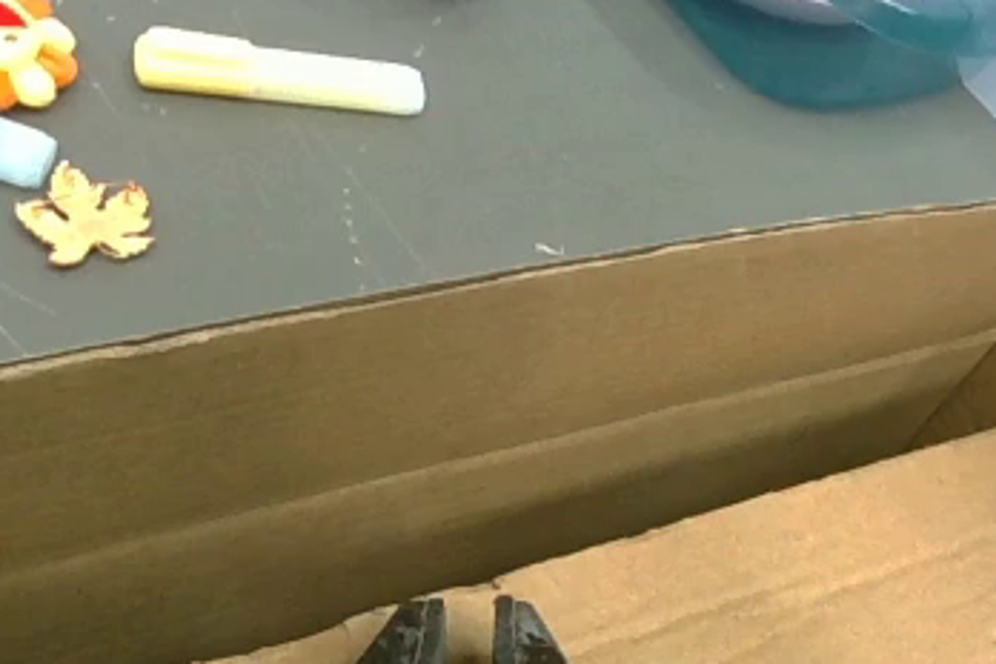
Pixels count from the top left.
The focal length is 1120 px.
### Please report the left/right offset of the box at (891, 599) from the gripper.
right by 66 millimeters

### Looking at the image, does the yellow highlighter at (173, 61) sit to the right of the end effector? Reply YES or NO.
NO

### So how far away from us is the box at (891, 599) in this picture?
approximately 173 millimeters

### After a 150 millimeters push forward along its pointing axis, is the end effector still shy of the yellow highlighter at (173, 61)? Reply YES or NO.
YES

